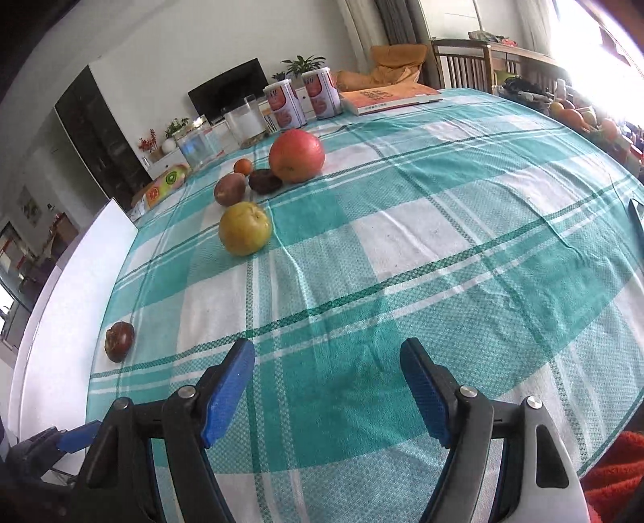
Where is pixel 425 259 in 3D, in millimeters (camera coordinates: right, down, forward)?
(70, -12, 164)

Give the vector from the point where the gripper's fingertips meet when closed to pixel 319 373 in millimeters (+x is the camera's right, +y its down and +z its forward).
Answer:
(-5, 19, 7)

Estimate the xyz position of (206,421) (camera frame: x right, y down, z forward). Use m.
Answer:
(-0.038, 0.046, 0.063)

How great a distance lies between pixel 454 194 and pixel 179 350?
0.931ft

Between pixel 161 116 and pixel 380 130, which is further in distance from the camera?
pixel 161 116

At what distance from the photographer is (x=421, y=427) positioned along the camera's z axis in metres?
0.101

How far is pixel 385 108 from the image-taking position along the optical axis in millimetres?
410

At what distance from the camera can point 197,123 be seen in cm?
41.7

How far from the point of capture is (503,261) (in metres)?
0.144

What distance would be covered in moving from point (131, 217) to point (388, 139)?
1.959ft

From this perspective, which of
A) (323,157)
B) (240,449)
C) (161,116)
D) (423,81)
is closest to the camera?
(240,449)

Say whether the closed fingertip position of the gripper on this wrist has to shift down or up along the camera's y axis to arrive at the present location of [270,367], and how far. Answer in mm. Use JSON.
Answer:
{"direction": "down", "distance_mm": 21}

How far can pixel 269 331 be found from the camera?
0.543ft

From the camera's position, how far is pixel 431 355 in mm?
124

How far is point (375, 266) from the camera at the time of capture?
0.175 meters

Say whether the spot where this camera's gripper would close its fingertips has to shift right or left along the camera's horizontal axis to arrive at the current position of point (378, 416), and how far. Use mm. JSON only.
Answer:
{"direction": "right", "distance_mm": 26}

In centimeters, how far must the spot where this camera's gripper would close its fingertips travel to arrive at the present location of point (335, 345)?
1.6

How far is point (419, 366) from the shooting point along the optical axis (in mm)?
90

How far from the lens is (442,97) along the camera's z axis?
422 millimetres

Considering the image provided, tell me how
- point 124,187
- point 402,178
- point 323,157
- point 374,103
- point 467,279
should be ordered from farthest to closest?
1. point 124,187
2. point 374,103
3. point 323,157
4. point 402,178
5. point 467,279

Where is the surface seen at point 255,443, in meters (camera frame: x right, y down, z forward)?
(-0.041, 0.097, 0.116)

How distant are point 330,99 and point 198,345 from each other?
0.523 meters

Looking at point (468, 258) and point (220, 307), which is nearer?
point (468, 258)

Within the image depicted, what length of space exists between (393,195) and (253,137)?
42.5 centimetres

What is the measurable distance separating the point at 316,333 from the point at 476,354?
9.8cm

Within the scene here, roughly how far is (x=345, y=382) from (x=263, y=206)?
0.720ft

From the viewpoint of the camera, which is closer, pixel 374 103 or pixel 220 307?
pixel 220 307
